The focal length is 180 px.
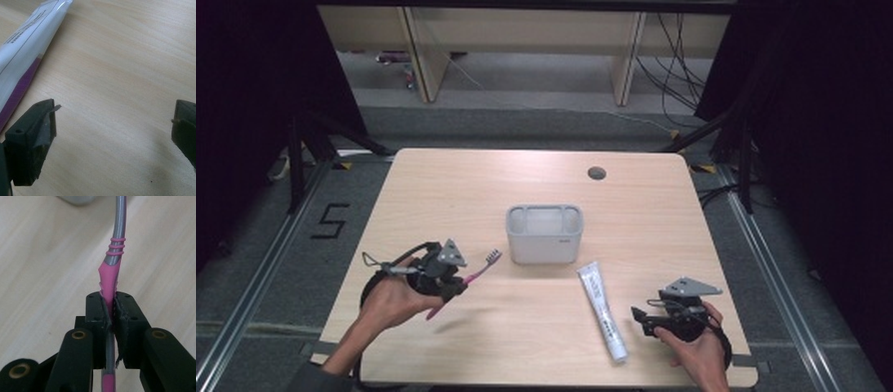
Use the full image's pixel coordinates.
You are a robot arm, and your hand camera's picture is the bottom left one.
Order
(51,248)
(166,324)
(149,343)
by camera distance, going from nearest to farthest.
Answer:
(149,343) → (166,324) → (51,248)

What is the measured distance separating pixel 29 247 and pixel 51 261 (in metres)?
0.032

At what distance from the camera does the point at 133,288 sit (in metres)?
0.179

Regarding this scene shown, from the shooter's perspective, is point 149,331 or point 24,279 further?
point 24,279

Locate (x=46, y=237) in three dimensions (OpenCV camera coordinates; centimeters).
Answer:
(-5.7, -6.2, 19.6)

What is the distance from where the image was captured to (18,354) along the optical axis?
0.176 metres

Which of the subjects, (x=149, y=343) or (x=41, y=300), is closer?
(x=149, y=343)

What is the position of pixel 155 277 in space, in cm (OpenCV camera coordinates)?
(5.8, -1.6, 17.9)

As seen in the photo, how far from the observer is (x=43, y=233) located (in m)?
0.197

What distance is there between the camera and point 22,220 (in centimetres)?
20.2

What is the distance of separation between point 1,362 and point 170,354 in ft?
0.578

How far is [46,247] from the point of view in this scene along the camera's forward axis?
194mm

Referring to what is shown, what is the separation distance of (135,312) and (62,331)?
0.112 metres

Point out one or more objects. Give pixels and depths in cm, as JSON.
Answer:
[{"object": "toothbrush", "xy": [109, 277], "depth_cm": 9.7}]

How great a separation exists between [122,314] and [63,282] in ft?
0.371

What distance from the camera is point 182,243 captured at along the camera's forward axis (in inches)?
7.22

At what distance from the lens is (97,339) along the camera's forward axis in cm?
7.8

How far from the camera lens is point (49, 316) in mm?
181
